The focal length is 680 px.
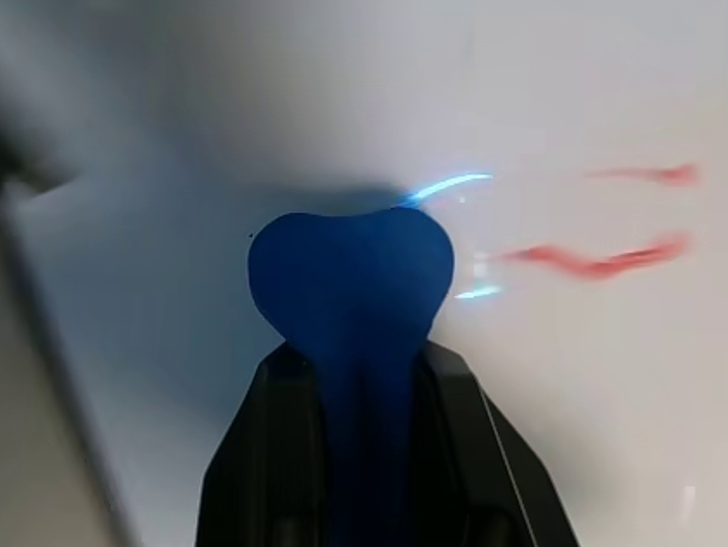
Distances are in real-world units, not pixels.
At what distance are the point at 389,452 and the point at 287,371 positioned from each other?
0.077 feet

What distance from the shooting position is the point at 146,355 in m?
0.17

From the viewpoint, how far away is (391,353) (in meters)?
0.12

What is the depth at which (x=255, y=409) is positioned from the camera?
10.4 centimetres

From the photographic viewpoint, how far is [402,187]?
0.15 m

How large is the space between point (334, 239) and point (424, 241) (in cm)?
1.7

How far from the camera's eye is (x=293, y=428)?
99mm

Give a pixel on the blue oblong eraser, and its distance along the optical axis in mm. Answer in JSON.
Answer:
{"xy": [350, 277], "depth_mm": 126}

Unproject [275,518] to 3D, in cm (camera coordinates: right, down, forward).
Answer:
(-1.1, 3.1, 8.3)

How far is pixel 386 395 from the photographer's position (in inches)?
4.80

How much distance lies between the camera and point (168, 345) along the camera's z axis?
166 millimetres

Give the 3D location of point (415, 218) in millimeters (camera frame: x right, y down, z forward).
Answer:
(10, -10, 128)

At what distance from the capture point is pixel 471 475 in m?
0.09

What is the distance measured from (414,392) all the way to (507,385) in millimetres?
42
